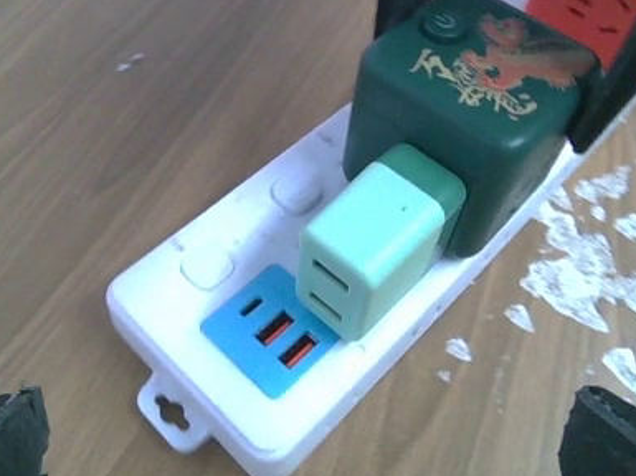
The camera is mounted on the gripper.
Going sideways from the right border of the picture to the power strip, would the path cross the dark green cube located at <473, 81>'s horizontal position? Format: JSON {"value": "yes"}
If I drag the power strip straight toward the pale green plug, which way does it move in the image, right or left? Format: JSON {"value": "right"}
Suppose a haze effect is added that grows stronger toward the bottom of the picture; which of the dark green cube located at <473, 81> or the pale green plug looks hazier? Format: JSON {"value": "the pale green plug"}
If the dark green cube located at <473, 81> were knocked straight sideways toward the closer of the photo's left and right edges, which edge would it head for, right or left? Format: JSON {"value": "right"}
